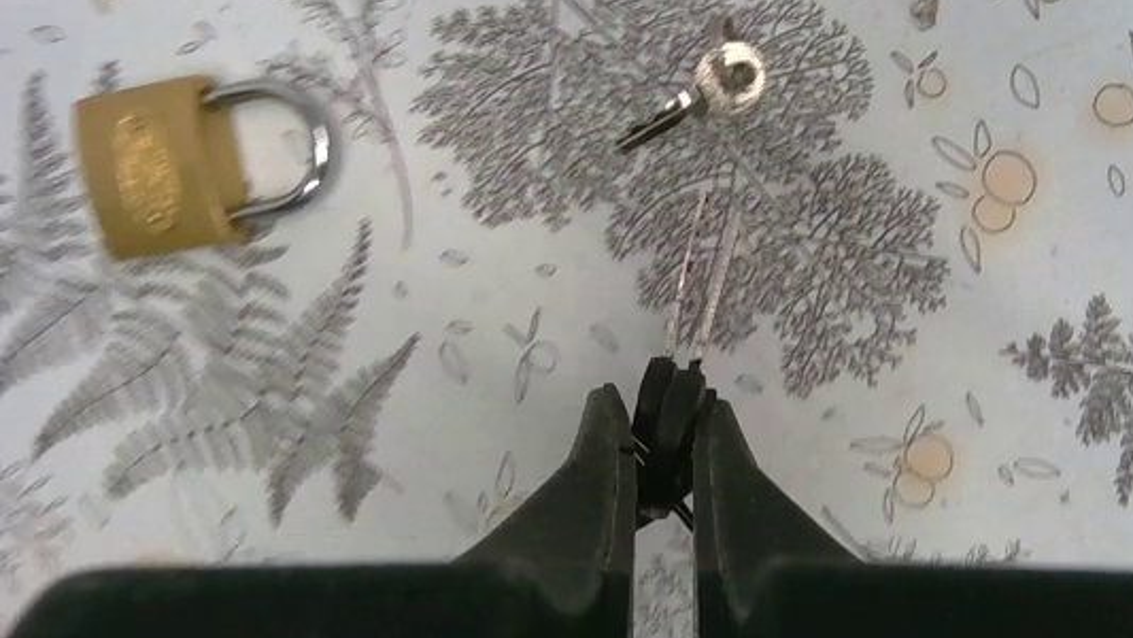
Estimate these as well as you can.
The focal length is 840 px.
The brass padlock located at [158, 149] is roughly 3.6 cm across.
The estimate for the length of the brass padlock located at [158, 149] is 5.5 cm.
